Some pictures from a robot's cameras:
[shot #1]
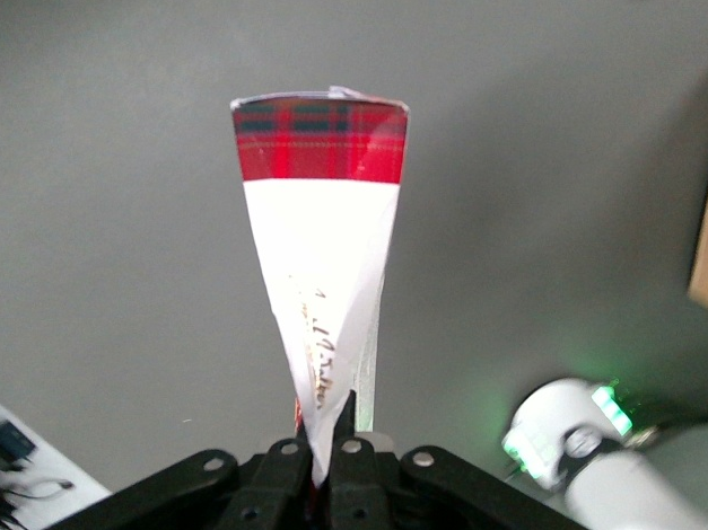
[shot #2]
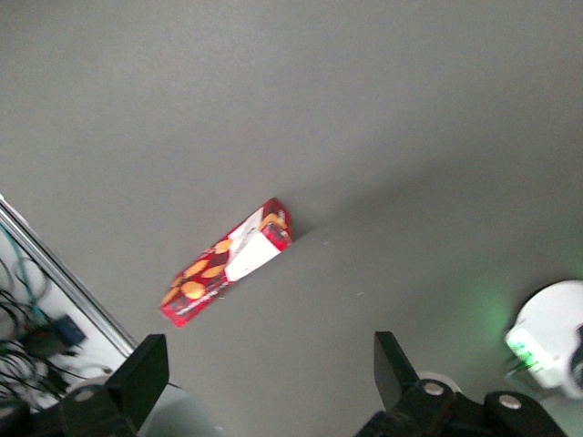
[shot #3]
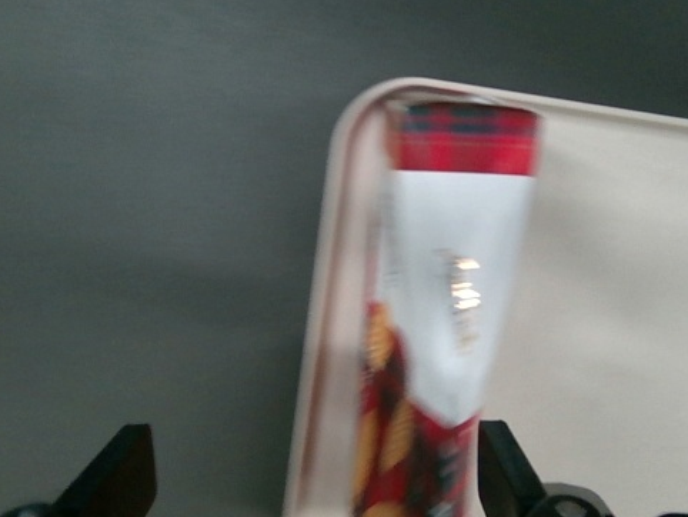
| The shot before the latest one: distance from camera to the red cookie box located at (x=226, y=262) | 0.50 m |
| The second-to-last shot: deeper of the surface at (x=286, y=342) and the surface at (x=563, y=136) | The surface at (x=286, y=342) |
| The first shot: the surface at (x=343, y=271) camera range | 0.12 m |
